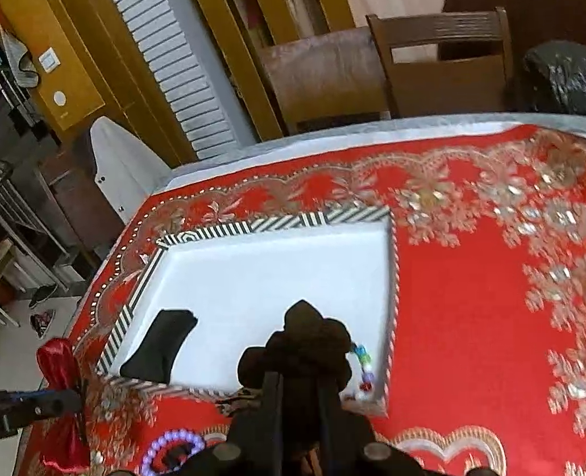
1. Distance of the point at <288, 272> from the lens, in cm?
That's 40 cm.
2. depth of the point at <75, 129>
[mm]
Estimated at 1155 mm.
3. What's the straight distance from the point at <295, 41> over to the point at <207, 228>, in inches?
Around 29 in, point to point.
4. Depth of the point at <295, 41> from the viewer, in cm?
It's 92 cm away.
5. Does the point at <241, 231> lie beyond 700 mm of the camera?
no
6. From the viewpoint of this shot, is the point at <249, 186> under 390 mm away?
no
